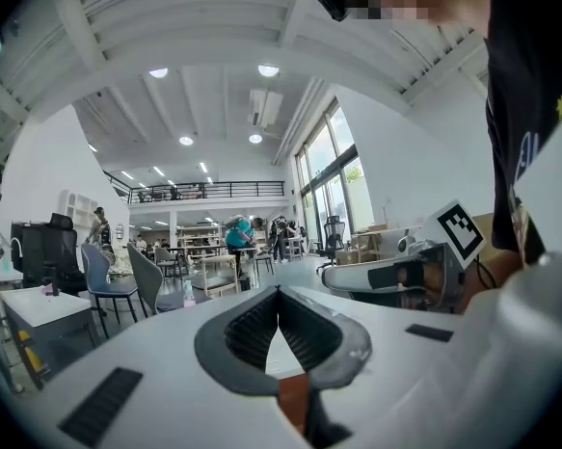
How far is it from the bottle at column 188, row 291 over to the surface at column 205, row 96?
5.87 meters
What is the distance between the camera and the surface at column 165, row 212?
4.88 meters
Would the bottle at column 188, row 291 be more than 0.2 meters from the camera in this shot? Return a boolean.
true
Say the depth of the surface at column 204, row 237.
5.59 meters
How much distance separates the camera from the surface at column 317, row 188?
4.70 meters
Does the camera see the surface at column 292, row 135 from a shorter distance than the surface at column 391, row 210? Return a boolean.
false
